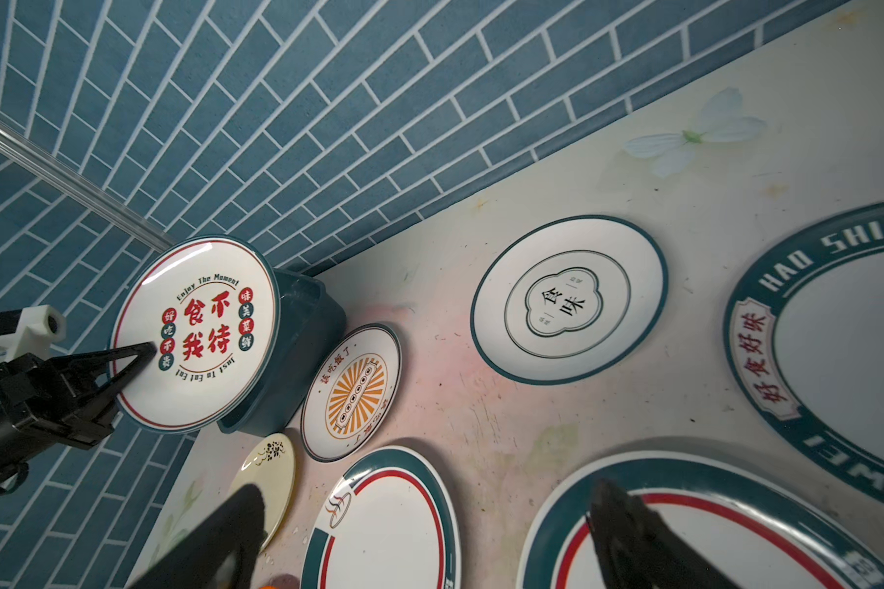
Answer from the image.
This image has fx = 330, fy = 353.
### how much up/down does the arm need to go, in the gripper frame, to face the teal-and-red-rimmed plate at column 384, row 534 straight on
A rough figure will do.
down 24 cm

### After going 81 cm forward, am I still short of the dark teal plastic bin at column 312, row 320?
no

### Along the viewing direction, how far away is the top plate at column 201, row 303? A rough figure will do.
36 cm

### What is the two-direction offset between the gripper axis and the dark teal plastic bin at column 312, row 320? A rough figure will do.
left 16 cm; down 15 cm

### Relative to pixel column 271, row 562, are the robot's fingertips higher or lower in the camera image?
higher

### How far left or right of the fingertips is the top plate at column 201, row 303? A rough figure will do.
left 24 cm

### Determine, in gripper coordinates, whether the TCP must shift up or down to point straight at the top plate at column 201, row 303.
down

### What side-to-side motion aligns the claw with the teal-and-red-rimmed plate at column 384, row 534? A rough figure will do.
left 3 cm

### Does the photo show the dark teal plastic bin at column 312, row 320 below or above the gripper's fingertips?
above

